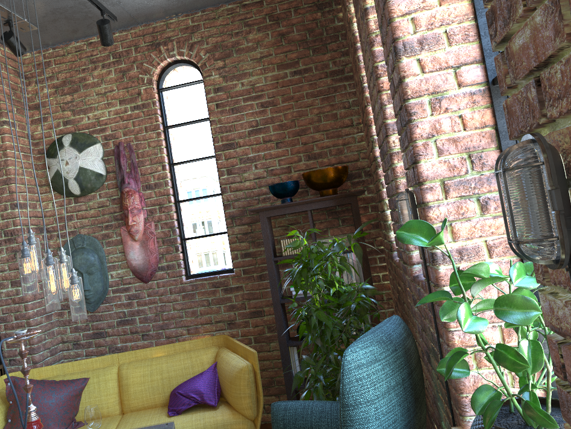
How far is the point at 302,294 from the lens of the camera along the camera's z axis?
12.4 ft

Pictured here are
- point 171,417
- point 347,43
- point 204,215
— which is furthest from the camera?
point 204,215

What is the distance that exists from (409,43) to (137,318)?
3.27 metres

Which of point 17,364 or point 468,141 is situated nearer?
point 468,141

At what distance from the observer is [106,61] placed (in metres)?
4.24

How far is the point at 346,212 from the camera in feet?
13.2

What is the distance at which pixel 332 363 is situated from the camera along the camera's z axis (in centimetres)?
271

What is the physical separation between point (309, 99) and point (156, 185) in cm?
137

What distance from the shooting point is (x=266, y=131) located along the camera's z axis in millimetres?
4084

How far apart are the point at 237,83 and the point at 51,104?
1.60 metres

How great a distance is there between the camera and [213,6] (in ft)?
13.5

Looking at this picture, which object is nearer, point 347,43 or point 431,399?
point 431,399

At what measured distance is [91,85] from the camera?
4245 millimetres

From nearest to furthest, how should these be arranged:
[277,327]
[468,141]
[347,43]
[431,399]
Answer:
[468,141], [431,399], [277,327], [347,43]

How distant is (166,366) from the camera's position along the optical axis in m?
3.87

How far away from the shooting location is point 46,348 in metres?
4.04

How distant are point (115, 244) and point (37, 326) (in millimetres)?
861

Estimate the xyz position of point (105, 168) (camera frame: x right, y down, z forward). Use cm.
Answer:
(-145, -37, 416)

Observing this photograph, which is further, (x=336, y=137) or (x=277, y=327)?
(x=336, y=137)

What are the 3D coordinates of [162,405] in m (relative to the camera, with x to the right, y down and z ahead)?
(-0.88, 1.37, 3.80)

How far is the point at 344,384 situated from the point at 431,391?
0.82 meters

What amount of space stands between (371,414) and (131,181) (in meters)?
2.94

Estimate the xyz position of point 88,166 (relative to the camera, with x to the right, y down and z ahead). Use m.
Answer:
(-1.57, -0.38, 4.12)
